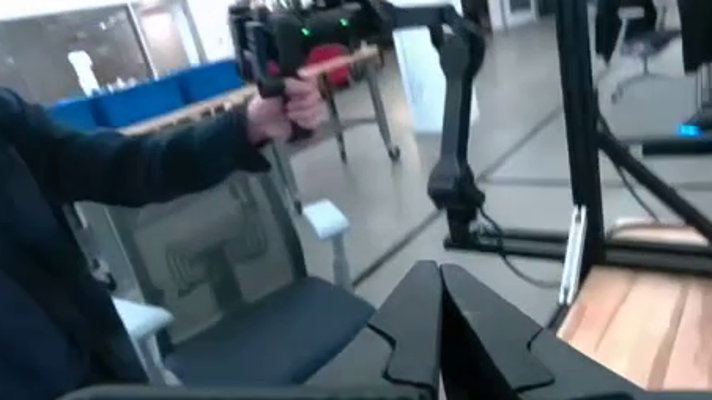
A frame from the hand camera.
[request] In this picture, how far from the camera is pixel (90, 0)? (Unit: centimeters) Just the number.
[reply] 385.1
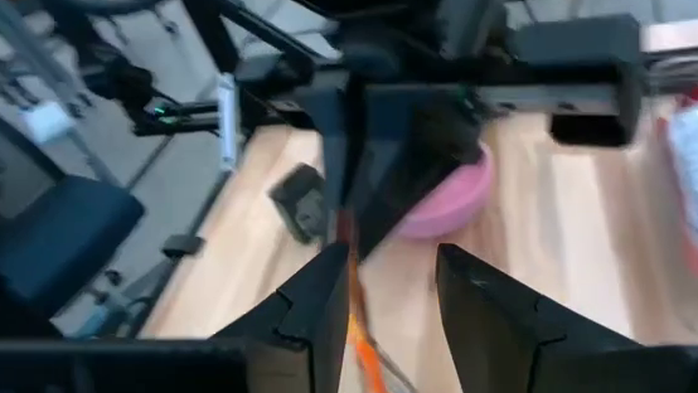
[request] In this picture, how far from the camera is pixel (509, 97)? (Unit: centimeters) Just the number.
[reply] 14.6
